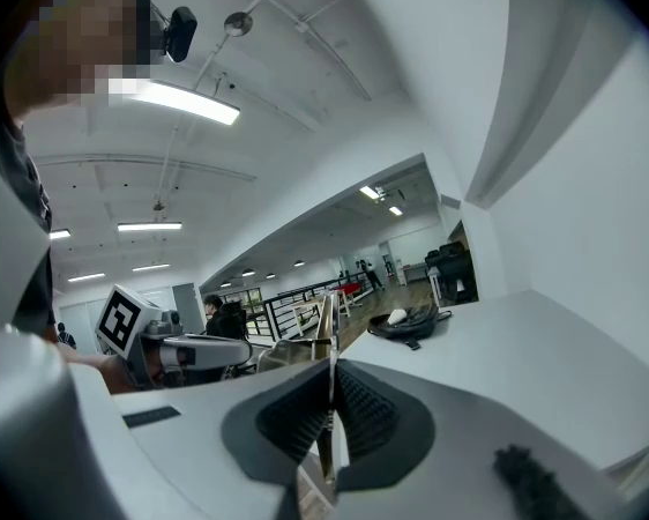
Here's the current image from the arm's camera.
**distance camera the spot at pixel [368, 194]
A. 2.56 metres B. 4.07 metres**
B.

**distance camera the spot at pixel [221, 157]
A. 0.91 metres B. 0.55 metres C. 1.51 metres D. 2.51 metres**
D.

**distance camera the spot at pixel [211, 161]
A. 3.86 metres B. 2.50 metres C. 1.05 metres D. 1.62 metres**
B.

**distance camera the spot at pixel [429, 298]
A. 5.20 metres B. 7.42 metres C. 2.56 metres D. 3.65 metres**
D.

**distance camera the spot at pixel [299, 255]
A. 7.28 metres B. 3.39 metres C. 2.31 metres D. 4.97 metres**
D.

